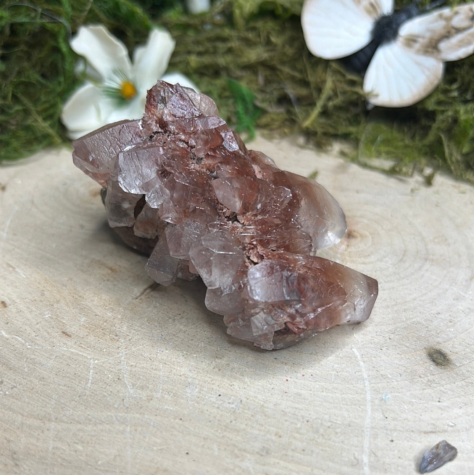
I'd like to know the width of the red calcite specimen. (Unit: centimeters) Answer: The red calcite specimen is roughly 4.0 cm across.
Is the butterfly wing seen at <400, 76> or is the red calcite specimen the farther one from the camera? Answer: Depth comparison of the butterfly wing seen at <400, 76> and the red calcite specimen: the farther is the butterfly wing.
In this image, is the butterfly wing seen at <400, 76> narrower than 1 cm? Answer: No.
